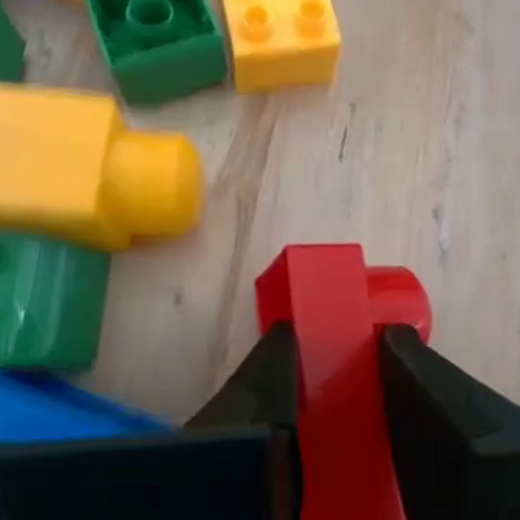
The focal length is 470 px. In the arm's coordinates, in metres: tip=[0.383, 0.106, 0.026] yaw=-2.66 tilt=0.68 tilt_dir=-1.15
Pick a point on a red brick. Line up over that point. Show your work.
Red brick: at (337, 311)
Where the gripper would land: (346, 341)
Offset right in the picture: about -0.005 m
Offset up in the picture: about 0.004 m
Picture right, in the arm's axes = (cos(yaw), sin(yaw)) = (cos(-2.66), sin(-2.66)) = (-0.886, -0.463)
Picture up, in the arm's axes = (-sin(yaw), cos(yaw)) = (0.463, -0.886)
Move = offset right * picture right + offset up * picture up = -0.005 * (-0.886, -0.463) + 0.004 * (0.463, -0.886) = (0.006, -0.001) m
Target = tip + move = (0.383, 0.106) + (0.006, -0.001) = (0.389, 0.105) m
Distance to move = sqrt(0.006^2 + (-0.001)^2) = 0.006 m
Already lined up (within 0.02 m)? 0.006 < 0.02, so yes
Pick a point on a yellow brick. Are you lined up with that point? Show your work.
Yellow brick: at (55, 181)
Where the gripper would land: (346, 341)
Offset right in the picture: about -0.066 m
Offset up in the picture: about 0.031 m
Picture right, in the arm's axes = (cos(yaw), sin(yaw)) = (cos(-2.66), sin(-2.66)) = (-0.886, -0.463)
Picture up, in the arm's axes = (-sin(yaw), cos(yaw)) = (0.463, -0.886)
Move = offset right * picture right + offset up * picture up = -0.066 * (-0.886, -0.463) + 0.031 * (0.463, -0.886) = (0.073, 0.003) m
Target = tip + move = (0.383, 0.106) + (0.073, 0.003) = (0.456, 0.109) m
Distance to move = sqrt(0.073^2 + 0.003^2) = 0.073 m
Lined up (within 0.02 m)? 0.073 >= 0.02, so no
